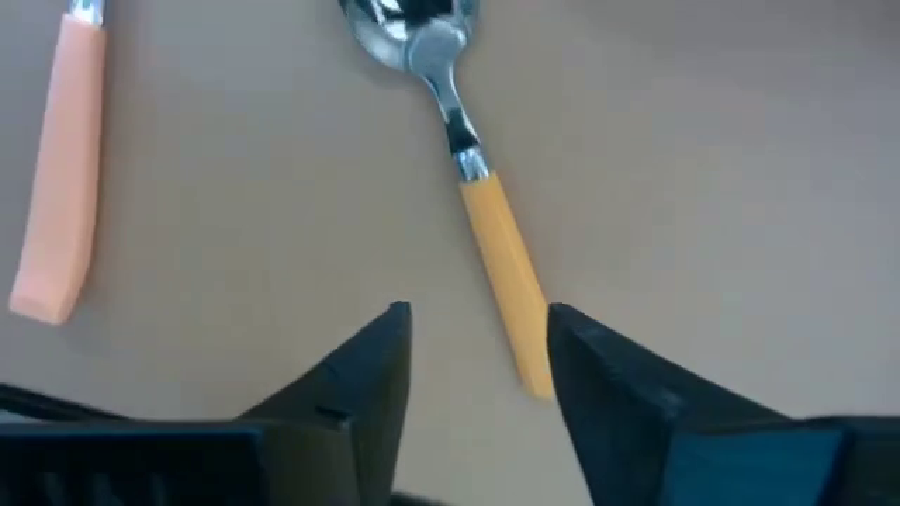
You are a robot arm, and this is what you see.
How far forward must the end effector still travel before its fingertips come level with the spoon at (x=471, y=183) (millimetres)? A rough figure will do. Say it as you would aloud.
Sixty-six millimetres.

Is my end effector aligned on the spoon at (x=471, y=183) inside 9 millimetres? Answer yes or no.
No.

